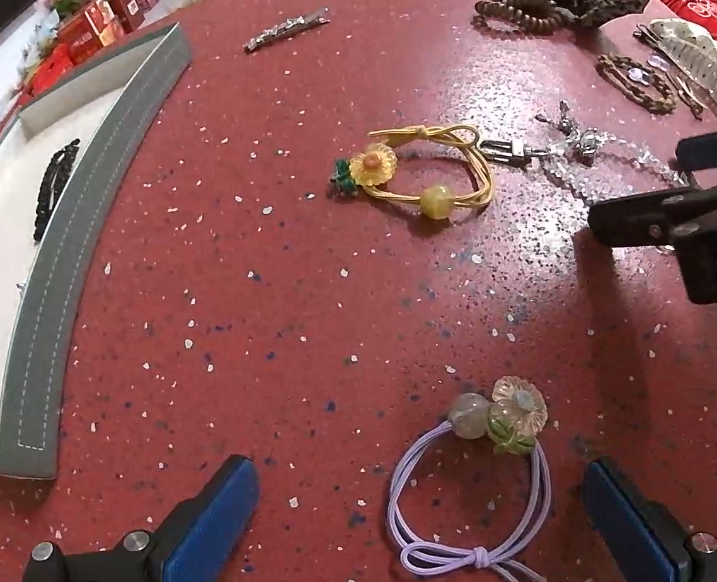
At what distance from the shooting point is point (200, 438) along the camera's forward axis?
0.119 meters

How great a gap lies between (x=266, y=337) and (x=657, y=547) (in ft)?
0.424

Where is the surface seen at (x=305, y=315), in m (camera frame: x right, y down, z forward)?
(-0.018, 0.008, 0.133)

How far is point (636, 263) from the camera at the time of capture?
0.125 m

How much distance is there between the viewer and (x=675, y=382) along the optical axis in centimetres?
10.3

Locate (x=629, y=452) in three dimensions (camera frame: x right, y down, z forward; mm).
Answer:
(88, 51, 96)

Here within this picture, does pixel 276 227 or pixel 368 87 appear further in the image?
pixel 368 87

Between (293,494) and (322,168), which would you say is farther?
(322,168)

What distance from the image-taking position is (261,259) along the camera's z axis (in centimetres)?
14.6

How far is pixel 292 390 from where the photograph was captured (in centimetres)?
12.2

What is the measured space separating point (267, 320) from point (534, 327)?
0.301 feet

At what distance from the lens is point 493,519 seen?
0.095m

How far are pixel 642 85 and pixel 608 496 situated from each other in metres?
0.252

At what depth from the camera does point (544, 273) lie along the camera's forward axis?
5.04 inches

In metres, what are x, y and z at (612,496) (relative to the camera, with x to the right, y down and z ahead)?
(0.063, 0.051, 0.072)

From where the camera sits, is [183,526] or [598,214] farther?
[598,214]

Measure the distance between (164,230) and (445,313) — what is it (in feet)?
0.424

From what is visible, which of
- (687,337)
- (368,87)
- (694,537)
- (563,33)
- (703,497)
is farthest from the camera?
(563,33)

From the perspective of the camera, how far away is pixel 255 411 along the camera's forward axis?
0.120 metres

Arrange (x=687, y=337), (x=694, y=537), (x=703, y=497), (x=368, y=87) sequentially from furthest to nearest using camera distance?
(x=368, y=87) > (x=687, y=337) > (x=703, y=497) > (x=694, y=537)

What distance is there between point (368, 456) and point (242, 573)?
0.060 metres

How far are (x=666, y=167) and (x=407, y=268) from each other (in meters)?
0.149

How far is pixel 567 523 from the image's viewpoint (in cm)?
9.0
